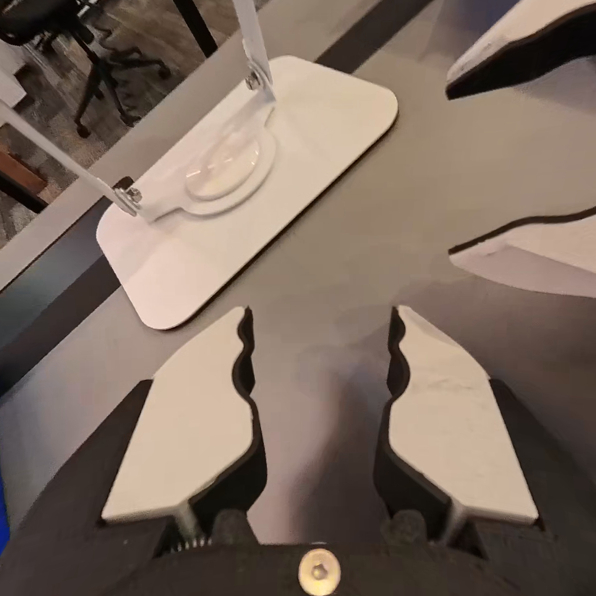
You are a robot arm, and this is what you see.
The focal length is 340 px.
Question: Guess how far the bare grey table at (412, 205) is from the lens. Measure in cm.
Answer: About 19.5 cm.

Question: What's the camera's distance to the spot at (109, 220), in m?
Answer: About 0.312 m.

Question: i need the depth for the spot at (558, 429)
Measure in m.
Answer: About 0.116 m.

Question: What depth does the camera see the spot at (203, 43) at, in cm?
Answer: About 165.0 cm.

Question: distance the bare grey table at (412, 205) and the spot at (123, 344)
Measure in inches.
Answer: About 8.1 in.

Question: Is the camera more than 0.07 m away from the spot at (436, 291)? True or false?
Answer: True.

